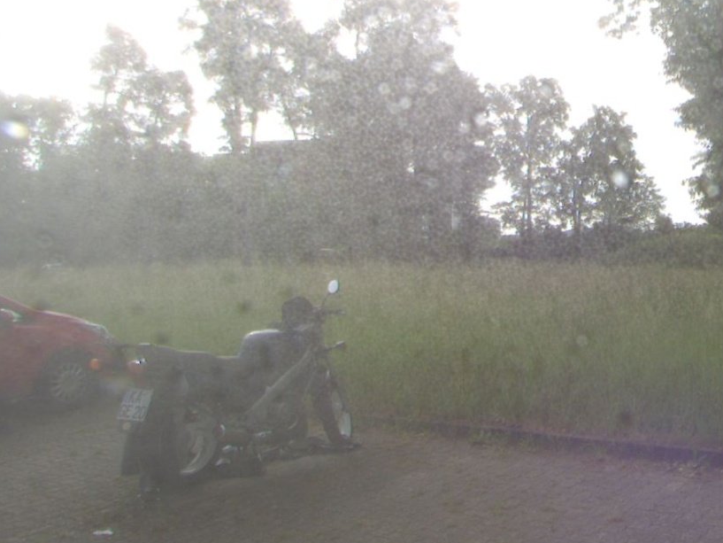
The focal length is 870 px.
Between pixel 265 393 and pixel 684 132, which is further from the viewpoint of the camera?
pixel 684 132

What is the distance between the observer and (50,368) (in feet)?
31.4

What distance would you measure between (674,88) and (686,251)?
44.5 metres

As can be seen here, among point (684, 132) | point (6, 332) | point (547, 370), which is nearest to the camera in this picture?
point (547, 370)

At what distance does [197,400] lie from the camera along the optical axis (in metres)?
6.08

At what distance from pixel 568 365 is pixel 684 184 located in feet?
70.3

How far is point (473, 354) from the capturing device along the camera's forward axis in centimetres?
785

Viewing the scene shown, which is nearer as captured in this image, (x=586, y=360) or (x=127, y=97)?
(x=586, y=360)

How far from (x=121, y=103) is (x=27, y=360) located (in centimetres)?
7590

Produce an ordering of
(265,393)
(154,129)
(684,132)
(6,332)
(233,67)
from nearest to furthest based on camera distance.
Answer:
(265,393) < (6,332) < (684,132) < (233,67) < (154,129)

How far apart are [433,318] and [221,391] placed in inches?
111

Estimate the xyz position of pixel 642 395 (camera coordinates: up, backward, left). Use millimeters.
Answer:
(-998, -6942, -2314)

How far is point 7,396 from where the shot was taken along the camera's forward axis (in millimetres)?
9397

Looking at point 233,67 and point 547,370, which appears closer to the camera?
point 547,370

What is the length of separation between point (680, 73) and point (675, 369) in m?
24.1

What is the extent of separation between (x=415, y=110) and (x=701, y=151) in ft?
102

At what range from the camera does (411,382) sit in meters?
8.38

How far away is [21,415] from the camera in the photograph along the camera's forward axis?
960 cm

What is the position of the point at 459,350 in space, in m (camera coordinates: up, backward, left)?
(-0.71, -8.12, -0.92)

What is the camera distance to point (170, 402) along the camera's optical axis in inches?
227

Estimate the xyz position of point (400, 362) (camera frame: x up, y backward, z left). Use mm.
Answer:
(-823, -8299, -386)

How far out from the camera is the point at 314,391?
6867mm

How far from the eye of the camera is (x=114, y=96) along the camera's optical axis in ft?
266
